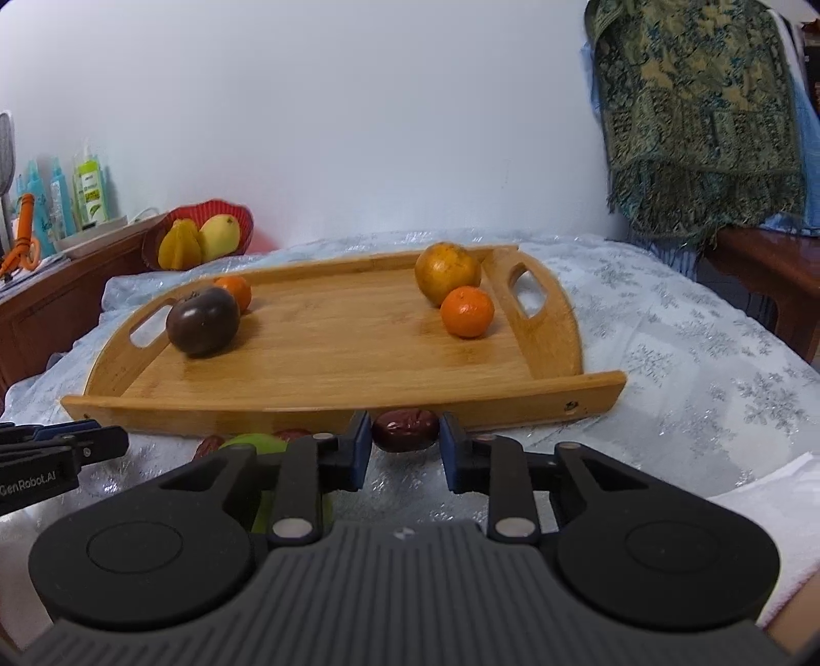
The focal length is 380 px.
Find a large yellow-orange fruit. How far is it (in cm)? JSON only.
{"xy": [445, 267], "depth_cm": 28.2}
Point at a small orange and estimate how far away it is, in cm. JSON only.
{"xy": [468, 311], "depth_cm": 24.7}
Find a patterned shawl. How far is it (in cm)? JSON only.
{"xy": [684, 88], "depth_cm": 46.2}
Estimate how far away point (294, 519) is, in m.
0.060
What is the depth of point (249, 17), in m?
0.536
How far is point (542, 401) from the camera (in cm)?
17.5
